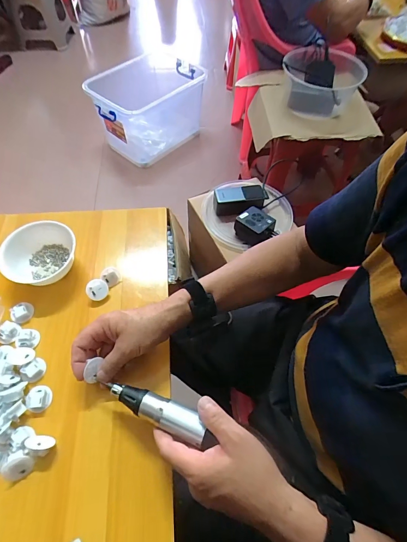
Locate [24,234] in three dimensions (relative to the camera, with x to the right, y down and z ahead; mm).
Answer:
(-287, -58, 496)

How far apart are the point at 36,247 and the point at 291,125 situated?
66.4 cm

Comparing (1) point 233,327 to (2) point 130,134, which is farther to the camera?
(2) point 130,134

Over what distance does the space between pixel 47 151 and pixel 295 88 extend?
1.352 metres

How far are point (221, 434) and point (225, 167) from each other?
48.96 inches

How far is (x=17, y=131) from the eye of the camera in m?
1.557

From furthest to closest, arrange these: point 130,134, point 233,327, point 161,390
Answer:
1. point 130,134
2. point 233,327
3. point 161,390

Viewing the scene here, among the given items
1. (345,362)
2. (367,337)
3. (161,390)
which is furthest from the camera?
(161,390)

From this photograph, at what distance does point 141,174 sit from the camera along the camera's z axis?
1.307 meters

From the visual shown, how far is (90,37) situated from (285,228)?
1632 millimetres

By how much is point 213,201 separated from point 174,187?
23.36 inches

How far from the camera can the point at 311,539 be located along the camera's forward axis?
26.6 cm

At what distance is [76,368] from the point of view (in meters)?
0.392

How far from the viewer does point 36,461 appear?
373mm

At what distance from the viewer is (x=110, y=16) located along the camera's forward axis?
1639 millimetres

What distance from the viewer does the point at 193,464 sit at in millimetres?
305

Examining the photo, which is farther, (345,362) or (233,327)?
(233,327)

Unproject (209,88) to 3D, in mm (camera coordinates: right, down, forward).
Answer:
(30, -866, 1465)

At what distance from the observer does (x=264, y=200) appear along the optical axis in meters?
0.817

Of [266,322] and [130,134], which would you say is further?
[130,134]

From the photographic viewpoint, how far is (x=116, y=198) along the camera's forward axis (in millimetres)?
1366

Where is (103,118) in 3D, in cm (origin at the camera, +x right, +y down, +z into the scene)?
(-37.5, -57.3, 116.1)

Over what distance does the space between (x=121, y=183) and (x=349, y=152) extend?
34.96 inches
